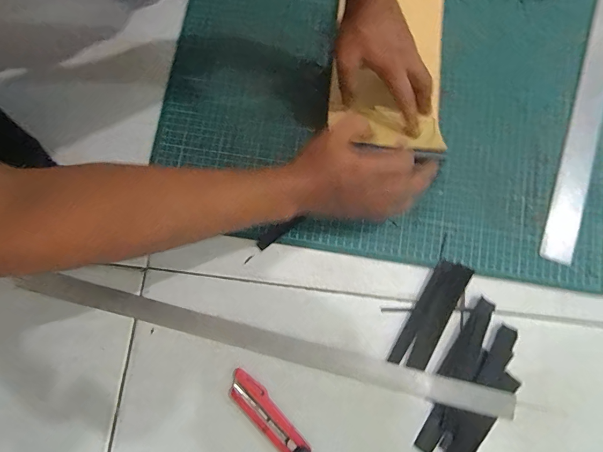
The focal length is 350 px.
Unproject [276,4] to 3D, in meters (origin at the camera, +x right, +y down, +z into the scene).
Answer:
(-0.037, -0.328, 0.519)

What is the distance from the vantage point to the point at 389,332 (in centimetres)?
42.6

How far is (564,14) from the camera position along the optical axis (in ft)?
1.670

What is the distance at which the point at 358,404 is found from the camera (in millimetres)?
410

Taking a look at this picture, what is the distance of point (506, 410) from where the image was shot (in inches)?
16.08

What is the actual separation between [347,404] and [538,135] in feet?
1.416

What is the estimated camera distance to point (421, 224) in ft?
1.477

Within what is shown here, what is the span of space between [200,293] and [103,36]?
40.9 centimetres

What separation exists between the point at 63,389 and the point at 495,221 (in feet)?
1.873

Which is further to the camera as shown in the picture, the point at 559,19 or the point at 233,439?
the point at 559,19

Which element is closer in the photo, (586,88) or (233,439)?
(233,439)

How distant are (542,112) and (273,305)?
44.9 centimetres

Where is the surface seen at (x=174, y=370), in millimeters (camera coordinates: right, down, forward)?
(-152, 173, 419)

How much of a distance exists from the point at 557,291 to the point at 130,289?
0.532 meters

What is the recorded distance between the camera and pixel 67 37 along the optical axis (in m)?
0.515

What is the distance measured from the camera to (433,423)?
0.409 metres

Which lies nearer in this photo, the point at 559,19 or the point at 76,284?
the point at 76,284

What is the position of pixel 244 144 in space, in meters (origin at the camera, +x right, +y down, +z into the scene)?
(-0.076, -0.110, 0.472)

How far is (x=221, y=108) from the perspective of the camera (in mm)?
483

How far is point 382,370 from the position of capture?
413mm

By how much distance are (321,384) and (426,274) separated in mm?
187
